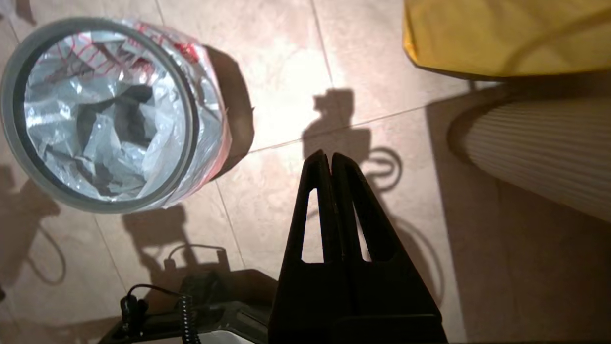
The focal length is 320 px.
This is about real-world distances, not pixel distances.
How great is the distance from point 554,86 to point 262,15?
611 mm

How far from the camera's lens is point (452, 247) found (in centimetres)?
73.3

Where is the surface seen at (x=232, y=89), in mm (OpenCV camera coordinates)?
(-153, -173, 671)

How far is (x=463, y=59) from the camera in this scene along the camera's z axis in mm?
532

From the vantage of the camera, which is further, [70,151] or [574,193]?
[70,151]

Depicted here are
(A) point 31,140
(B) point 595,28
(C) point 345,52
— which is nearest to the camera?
(B) point 595,28

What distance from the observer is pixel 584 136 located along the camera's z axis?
363 millimetres

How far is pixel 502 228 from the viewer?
720mm

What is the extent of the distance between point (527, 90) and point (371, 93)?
0.32 metres

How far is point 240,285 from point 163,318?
21.6 centimetres

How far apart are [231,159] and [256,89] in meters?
0.16

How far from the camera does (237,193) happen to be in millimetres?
718

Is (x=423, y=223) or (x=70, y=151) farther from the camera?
(x=423, y=223)

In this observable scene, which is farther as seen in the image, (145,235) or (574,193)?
(145,235)

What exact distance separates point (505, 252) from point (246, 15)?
77.8 cm

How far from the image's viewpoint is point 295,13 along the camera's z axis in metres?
0.64

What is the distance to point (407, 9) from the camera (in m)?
0.61

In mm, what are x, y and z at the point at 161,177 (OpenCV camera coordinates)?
(-202, 8, 448)

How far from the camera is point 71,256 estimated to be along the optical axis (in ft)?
2.50

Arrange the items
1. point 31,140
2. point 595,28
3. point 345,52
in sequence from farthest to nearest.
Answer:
point 345,52 → point 31,140 → point 595,28

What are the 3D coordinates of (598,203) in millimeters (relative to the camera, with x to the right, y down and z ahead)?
(332, 36, 355)

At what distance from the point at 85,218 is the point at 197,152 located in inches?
19.35

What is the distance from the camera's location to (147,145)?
0.54 meters
